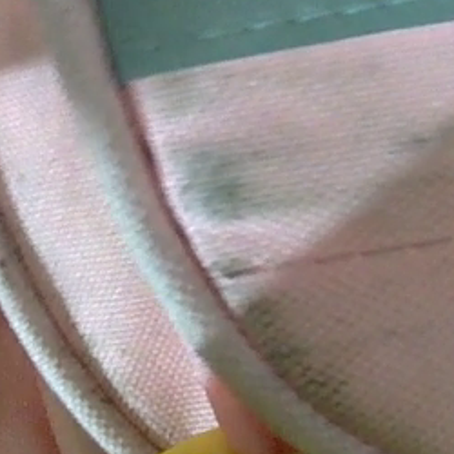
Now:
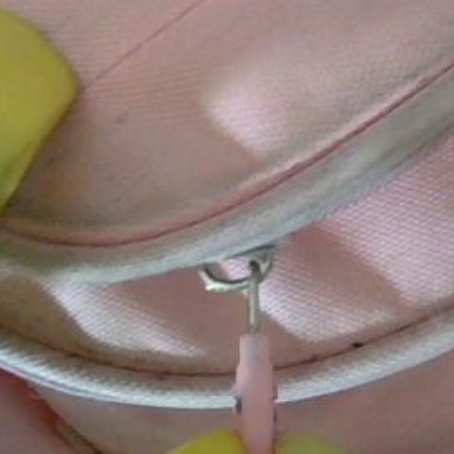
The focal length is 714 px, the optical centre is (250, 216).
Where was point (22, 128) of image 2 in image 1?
moved
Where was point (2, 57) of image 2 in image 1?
moved
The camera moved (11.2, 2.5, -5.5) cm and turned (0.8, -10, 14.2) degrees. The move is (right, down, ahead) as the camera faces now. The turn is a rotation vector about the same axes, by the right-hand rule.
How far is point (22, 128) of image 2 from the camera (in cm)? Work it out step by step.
Same point in image 1: it moved, so can't triangulate
Estimated depth ≈ 8.2 cm
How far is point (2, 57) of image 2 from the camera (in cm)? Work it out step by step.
Same point in image 1: it moved, so can't triangulate
Estimated depth ≈ 8.6 cm
